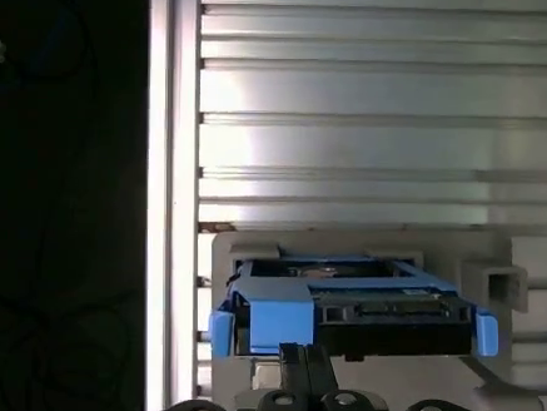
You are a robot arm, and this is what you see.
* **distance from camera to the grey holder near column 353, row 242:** 36.5cm
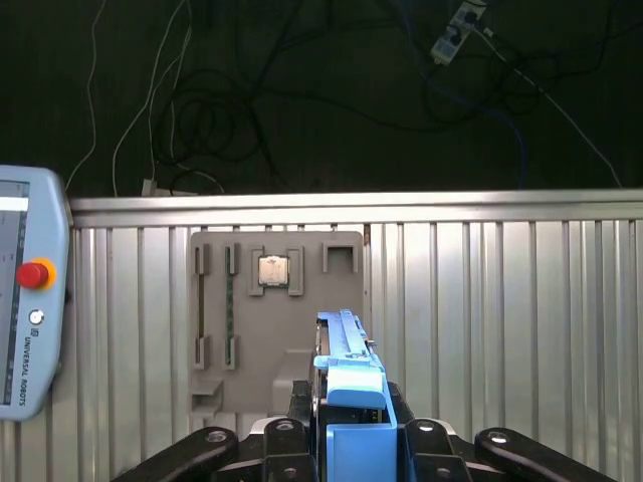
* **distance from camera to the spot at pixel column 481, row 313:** 48.1cm
